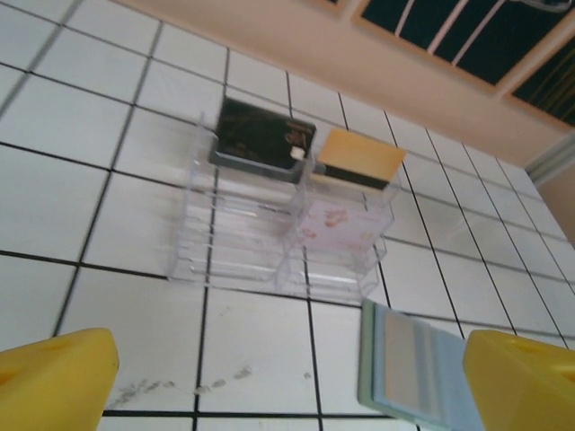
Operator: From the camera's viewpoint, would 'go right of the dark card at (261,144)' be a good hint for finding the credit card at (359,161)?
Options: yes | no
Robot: yes
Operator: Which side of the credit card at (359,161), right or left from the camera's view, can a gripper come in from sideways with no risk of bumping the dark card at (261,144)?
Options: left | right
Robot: right
